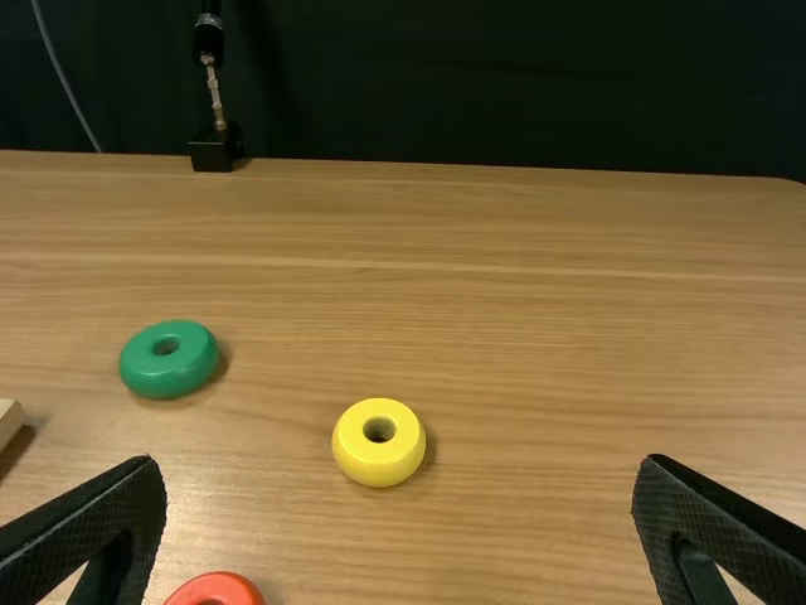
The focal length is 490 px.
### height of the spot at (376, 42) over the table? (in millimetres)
Roughly 116 mm

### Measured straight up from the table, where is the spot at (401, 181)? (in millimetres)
Roughly 0 mm

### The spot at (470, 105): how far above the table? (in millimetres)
Roughly 47 mm

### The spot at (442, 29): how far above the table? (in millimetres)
Roughly 133 mm

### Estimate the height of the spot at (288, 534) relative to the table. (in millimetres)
Roughly 0 mm

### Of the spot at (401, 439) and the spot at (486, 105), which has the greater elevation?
The spot at (486, 105)

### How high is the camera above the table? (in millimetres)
Roughly 226 mm

